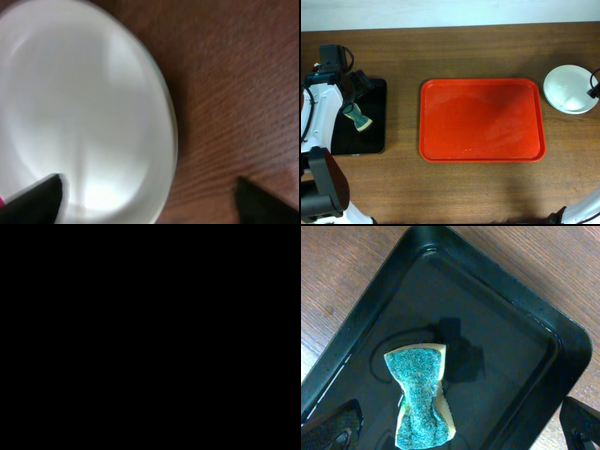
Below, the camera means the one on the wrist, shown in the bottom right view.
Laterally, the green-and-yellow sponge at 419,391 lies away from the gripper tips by 3.7 centimeters left.
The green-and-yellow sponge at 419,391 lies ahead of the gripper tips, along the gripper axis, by 6.5 centimeters.
